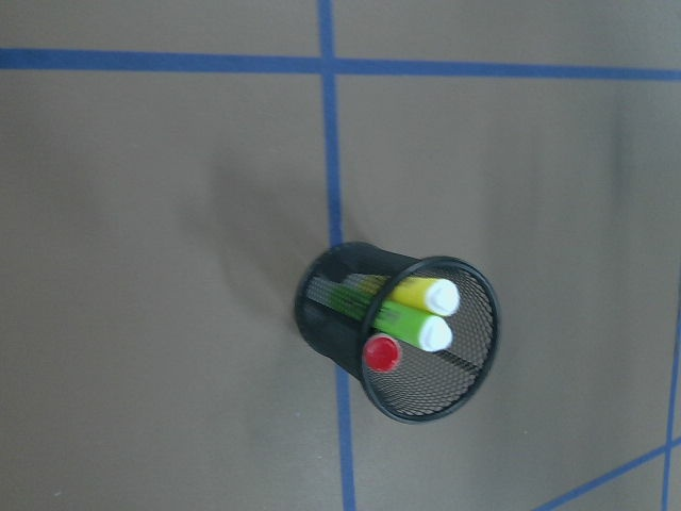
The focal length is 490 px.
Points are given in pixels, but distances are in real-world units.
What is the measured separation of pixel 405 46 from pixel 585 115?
0.18m

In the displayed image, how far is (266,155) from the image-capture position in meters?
0.30

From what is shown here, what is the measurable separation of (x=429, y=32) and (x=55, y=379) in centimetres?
31.8

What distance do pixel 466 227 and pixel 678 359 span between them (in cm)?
33.6

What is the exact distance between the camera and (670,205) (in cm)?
48.6

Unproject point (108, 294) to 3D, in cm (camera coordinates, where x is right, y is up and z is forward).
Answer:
(-13.0, -2.0, 27.5)

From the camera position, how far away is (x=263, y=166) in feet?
0.99

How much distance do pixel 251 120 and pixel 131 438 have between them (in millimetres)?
202

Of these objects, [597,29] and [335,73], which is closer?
[335,73]

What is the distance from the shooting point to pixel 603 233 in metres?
0.45

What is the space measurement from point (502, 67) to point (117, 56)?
26.7 centimetres

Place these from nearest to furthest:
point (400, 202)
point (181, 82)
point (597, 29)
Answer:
point (181, 82), point (400, 202), point (597, 29)

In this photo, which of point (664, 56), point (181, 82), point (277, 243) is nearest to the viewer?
point (181, 82)

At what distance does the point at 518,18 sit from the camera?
371mm

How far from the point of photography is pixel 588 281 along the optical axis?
44.9 cm

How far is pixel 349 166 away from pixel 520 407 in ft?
0.88

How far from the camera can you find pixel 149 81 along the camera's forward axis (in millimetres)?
269

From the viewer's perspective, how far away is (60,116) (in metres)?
0.25

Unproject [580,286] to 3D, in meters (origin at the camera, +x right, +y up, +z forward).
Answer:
(0.216, -0.026, 0.445)

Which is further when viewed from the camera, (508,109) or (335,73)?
(508,109)

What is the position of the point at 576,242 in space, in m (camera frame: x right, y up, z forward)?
(0.207, 0.014, 0.434)

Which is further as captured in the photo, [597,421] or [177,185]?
[597,421]

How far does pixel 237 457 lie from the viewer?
323 millimetres
